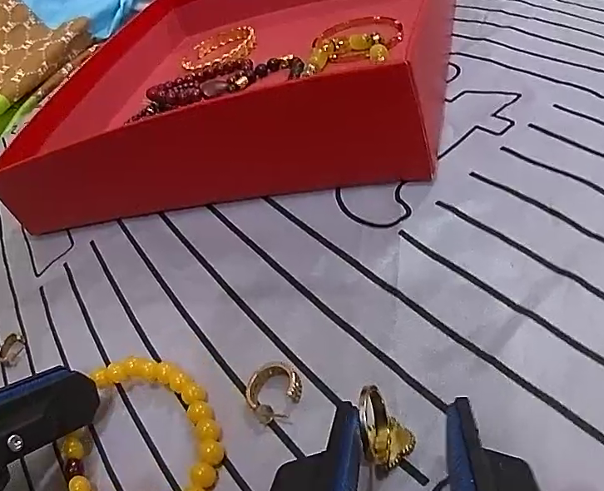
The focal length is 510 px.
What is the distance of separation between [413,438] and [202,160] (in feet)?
0.440

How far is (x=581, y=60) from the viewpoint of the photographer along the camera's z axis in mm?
213

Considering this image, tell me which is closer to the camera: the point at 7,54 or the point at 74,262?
the point at 74,262

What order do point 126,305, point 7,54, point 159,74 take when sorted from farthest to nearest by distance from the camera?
point 7,54, point 159,74, point 126,305

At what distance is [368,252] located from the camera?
0.575 ft

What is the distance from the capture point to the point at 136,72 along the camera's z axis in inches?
14.60

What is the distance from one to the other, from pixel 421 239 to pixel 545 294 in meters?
0.047

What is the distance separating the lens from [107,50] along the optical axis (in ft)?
1.122

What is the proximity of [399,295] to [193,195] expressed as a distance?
0.355ft

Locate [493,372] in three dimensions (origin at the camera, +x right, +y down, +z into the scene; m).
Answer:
(0.051, 0.034, 0.129)

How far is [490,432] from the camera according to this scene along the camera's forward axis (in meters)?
0.118

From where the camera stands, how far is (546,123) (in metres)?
0.188

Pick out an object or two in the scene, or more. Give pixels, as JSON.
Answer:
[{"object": "gold ring", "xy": [376, 433]}]

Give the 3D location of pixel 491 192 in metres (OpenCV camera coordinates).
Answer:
(0.066, -0.019, 0.173)

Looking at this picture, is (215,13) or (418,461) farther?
(215,13)

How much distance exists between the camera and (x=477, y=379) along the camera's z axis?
129 millimetres

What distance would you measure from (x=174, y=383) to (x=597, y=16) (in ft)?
0.935

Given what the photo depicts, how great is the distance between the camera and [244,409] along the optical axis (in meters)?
0.151
